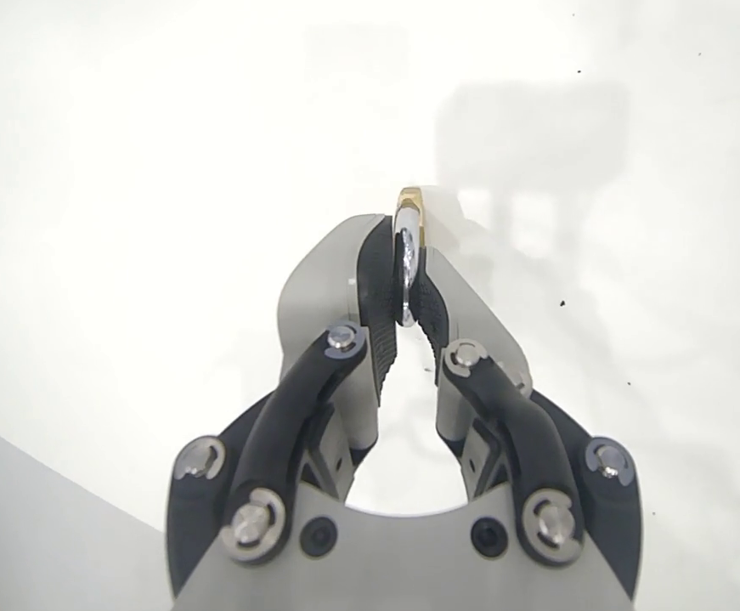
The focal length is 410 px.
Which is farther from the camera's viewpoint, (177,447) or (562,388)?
(177,447)

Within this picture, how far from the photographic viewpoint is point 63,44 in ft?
0.620

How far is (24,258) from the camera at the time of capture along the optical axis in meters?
0.244

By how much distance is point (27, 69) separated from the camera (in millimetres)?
200

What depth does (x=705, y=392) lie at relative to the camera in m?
0.160

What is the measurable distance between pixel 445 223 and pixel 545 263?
44 millimetres

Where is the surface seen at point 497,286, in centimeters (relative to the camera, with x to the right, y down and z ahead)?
(5.4, -0.8, 17.0)

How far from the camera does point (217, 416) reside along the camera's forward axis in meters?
0.241

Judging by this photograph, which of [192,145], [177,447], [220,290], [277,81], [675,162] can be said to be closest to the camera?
[675,162]

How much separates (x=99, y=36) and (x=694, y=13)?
0.823 ft

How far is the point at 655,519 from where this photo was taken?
187 mm

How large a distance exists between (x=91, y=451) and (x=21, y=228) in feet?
0.480

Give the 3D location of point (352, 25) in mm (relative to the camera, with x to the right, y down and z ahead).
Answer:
(-8, -111, 149)

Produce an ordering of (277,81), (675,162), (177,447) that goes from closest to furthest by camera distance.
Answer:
(675,162) < (277,81) < (177,447)

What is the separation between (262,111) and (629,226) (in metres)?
0.160

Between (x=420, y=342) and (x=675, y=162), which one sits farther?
(x=420, y=342)

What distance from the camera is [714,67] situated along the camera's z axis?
11.8 centimetres

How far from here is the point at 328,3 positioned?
0.148 meters

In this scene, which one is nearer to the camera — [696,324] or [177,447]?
[696,324]

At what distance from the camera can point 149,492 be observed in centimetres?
28.2

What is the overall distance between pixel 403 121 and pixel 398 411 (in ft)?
0.444

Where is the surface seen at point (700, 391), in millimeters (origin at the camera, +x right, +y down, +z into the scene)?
(140, 38, 160)

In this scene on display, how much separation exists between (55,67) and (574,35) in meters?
0.241
